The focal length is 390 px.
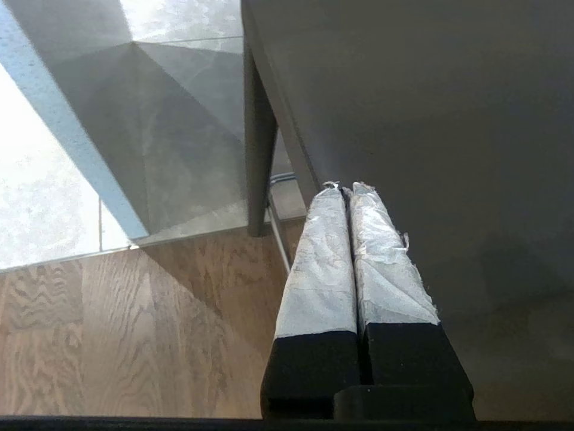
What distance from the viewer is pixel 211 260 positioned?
0.869m

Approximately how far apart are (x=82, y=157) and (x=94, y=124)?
5.4 centimetres

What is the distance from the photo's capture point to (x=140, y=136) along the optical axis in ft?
3.227

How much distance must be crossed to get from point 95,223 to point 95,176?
0.868ft

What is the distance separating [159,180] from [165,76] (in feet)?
1.088

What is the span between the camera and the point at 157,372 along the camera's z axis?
760mm

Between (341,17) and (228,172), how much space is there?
631mm

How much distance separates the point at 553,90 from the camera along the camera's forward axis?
0.351 meters

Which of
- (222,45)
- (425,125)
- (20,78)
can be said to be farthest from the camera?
(222,45)

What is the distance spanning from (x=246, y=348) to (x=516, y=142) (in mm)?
642

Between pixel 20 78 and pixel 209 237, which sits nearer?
pixel 20 78

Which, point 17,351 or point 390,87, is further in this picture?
point 17,351

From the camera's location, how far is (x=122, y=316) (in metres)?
0.800

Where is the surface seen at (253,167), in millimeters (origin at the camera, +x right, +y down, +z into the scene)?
(-54, -77, 639)

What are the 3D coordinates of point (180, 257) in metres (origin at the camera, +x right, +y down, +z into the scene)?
(-0.232, 0.091, 0.867)

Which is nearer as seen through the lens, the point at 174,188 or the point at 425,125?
the point at 425,125

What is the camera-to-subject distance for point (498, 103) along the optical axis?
0.339 m

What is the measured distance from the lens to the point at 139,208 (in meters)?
0.831

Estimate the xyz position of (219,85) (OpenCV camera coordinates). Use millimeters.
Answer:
(-185, -358, 1094)

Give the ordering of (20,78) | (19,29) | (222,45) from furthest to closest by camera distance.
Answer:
(222,45) > (20,78) > (19,29)

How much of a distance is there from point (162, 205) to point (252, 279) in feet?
0.898

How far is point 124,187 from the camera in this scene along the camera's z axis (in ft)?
2.411

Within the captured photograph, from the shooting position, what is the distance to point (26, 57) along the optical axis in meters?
0.432
